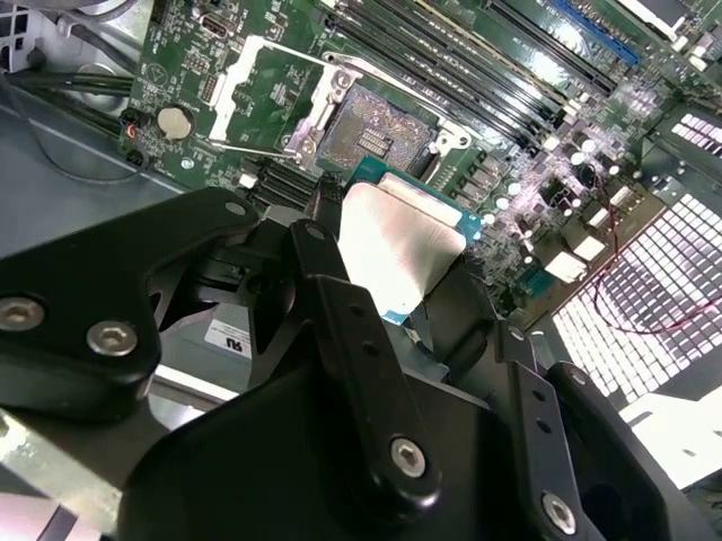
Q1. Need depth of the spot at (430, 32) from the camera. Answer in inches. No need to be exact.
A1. around 10 inches

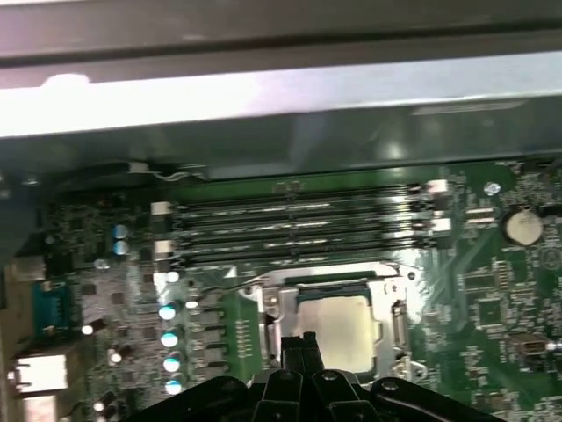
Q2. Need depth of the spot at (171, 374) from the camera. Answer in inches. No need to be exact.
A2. around 8 inches

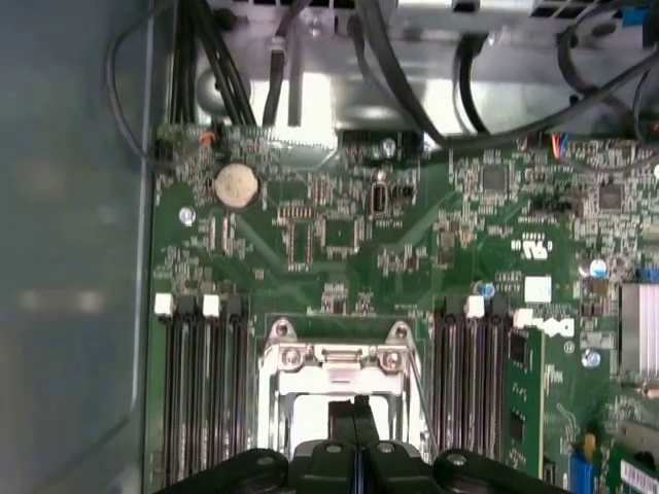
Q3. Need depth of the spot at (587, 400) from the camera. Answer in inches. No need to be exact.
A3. around 8 inches

